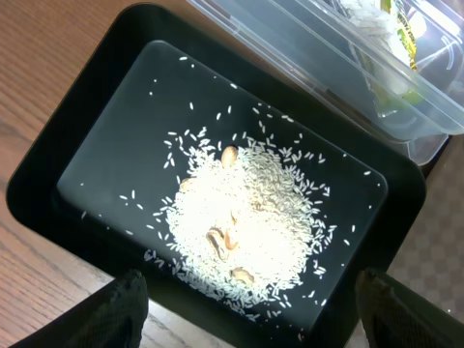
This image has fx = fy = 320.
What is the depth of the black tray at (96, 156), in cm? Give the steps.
True span ≈ 19.3 cm
Edge pixels: (154, 299), (285, 85)
Apparent span = √((285 - 154)² + (299 - 85)²) = 251 px
Distance from the camera = focal length · true span / apparent span = 320 · 19.3 / 251 = 24.6 cm
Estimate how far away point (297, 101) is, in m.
0.259
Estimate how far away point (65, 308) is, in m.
0.257
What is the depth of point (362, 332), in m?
0.272
